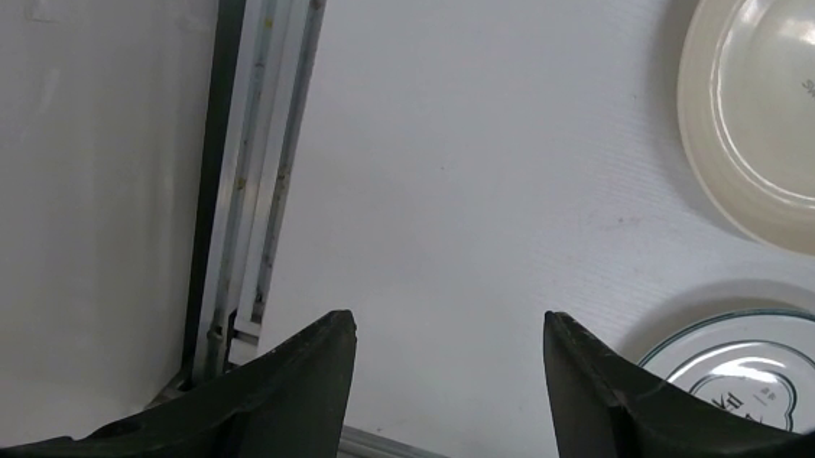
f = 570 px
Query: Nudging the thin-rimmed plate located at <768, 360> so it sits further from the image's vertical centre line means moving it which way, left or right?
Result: Right.
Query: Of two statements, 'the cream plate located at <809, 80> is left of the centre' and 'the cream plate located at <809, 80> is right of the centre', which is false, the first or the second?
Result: The first.
